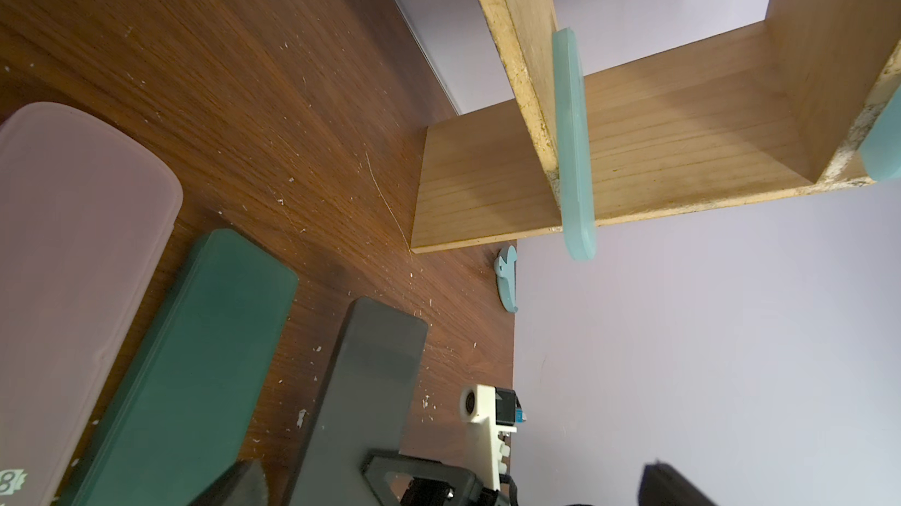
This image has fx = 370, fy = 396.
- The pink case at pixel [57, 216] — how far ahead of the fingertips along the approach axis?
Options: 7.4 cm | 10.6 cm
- 10.6 cm
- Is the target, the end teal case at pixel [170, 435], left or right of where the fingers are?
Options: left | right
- left
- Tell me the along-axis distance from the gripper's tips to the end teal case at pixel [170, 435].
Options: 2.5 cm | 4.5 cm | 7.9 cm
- 7.9 cm
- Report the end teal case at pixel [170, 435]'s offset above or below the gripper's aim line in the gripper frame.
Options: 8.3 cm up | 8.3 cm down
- 8.3 cm down
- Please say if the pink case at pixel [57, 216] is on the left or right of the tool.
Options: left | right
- left
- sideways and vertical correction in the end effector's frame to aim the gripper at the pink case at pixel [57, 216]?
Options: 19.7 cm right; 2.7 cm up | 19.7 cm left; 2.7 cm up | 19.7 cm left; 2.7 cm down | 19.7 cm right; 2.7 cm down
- 19.7 cm left; 2.7 cm up
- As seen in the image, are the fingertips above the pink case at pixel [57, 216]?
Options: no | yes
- no
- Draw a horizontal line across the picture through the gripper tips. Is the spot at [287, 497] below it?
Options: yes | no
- yes
